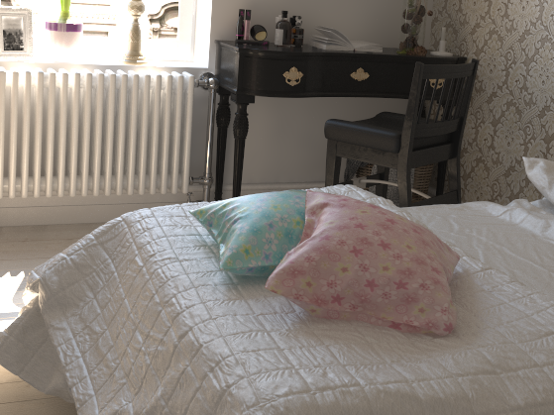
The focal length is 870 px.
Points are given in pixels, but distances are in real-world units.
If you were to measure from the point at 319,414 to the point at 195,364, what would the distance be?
0.29m

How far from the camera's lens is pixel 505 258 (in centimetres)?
217

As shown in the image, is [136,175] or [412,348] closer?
[412,348]

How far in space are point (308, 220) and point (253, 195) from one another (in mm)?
219

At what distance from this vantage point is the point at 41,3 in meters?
3.82

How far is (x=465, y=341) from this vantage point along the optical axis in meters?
1.58

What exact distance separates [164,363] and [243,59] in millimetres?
2116

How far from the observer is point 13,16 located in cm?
363

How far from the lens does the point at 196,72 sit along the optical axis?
3.89m

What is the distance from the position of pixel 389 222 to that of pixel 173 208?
76 cm

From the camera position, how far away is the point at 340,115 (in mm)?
4189

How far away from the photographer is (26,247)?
11.6 feet

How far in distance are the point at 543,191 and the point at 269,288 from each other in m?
1.28

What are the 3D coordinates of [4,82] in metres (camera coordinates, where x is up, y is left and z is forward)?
(0.49, 1.07, 3.47)

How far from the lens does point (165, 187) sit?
12.5ft

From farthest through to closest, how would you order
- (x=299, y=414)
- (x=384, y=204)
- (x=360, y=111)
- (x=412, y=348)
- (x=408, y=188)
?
(x=360, y=111) → (x=408, y=188) → (x=384, y=204) → (x=412, y=348) → (x=299, y=414)

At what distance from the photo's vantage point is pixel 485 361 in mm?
1485

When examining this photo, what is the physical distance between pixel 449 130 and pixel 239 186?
0.94 meters

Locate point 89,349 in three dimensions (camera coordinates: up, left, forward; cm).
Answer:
(-31, 42, 203)

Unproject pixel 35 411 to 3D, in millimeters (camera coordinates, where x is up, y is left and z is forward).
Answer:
(-505, 604, 2311)

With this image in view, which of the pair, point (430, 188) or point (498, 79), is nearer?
point (498, 79)

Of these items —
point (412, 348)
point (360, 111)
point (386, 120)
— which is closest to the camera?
point (412, 348)

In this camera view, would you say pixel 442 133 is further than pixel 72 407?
Yes
